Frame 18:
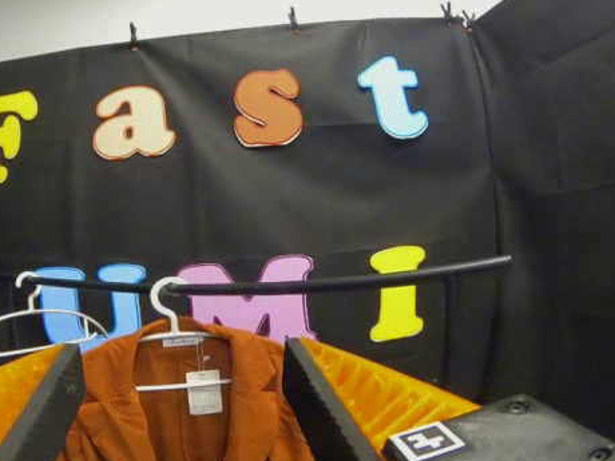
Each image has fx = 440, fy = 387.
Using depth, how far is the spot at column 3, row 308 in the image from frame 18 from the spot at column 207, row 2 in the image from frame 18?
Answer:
1433 millimetres.
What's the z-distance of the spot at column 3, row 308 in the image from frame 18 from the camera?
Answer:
927 millimetres.
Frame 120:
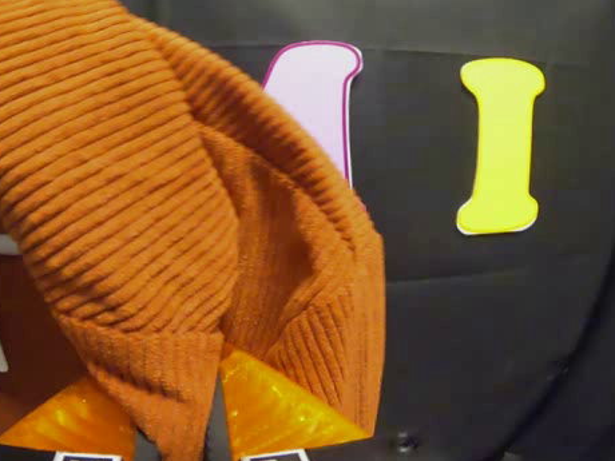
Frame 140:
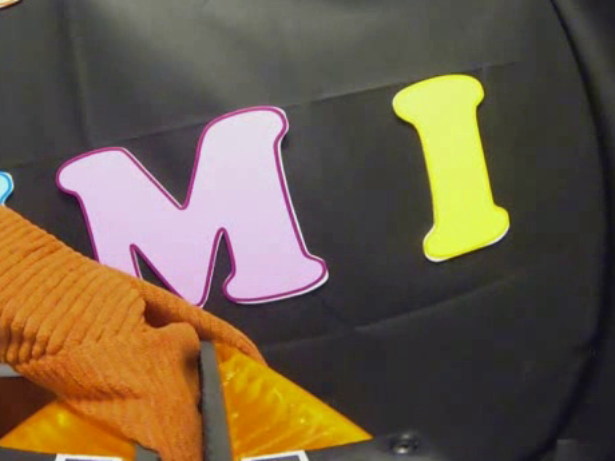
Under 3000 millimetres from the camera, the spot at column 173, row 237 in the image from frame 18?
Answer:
Yep.
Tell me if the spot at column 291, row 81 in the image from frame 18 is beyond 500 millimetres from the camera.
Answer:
Yep.
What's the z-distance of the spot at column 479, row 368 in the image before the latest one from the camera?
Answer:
666 millimetres.
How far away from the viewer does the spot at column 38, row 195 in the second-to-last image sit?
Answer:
70 millimetres.
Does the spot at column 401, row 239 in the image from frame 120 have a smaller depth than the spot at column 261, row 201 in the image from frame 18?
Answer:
Yep.
